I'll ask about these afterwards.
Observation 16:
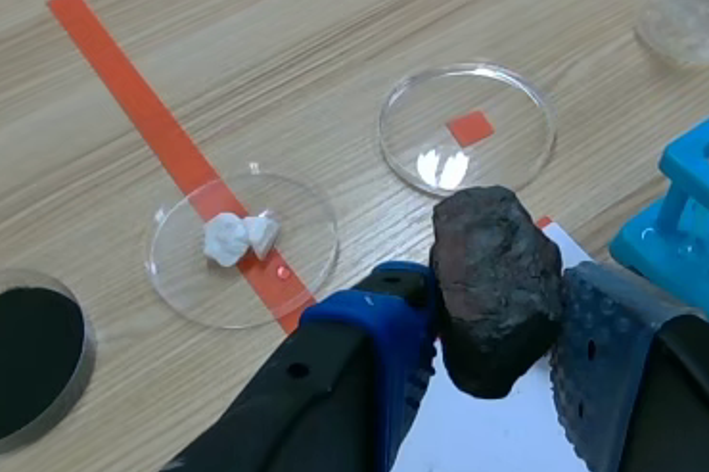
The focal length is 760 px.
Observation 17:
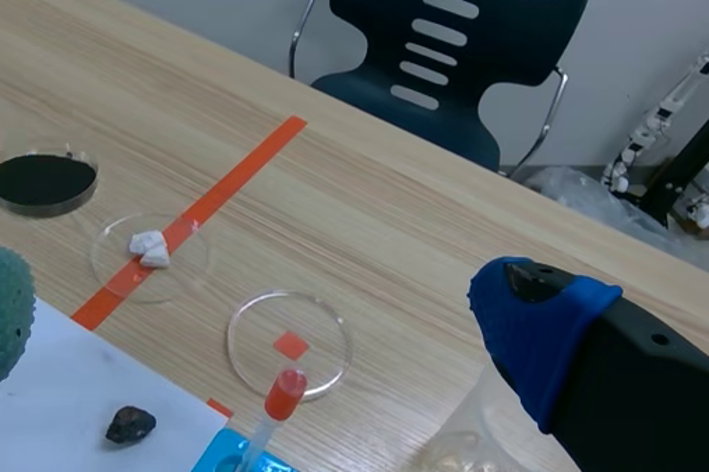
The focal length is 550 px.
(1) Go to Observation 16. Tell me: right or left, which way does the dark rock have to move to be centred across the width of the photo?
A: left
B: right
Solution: A
